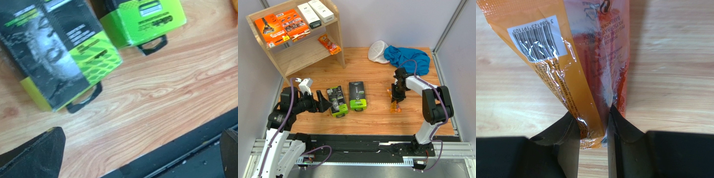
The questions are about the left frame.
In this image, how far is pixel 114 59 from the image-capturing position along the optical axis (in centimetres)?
32.6

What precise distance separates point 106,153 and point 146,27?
16.9 centimetres

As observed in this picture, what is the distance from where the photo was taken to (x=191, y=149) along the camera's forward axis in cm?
45.0

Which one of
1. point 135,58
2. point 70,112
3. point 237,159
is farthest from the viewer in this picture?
point 135,58

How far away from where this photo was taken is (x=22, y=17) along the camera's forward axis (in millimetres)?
285

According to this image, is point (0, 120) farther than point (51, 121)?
No

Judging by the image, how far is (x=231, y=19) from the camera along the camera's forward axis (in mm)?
498

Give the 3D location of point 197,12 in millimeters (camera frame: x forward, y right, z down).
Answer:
(461, 129, -125)

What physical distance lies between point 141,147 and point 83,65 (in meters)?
0.154

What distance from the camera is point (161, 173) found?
0.411 m

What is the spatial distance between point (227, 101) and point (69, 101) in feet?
0.984

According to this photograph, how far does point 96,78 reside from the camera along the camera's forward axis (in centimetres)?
31.4

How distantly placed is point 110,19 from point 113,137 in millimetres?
151

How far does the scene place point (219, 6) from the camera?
1.596 ft

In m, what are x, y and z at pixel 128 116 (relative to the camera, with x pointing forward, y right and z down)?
(0.391, 0.014, 0.038)

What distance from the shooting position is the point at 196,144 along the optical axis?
0.454 metres

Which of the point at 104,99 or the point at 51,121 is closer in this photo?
the point at 51,121

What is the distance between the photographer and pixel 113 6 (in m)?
0.335

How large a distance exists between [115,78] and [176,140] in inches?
5.61

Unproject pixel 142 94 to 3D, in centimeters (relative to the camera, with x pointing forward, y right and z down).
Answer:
(40.3, 3.4, 0.9)

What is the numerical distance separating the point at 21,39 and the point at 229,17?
0.370 metres

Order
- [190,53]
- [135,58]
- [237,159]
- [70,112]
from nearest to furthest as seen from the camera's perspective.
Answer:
[237,159]
[70,112]
[135,58]
[190,53]
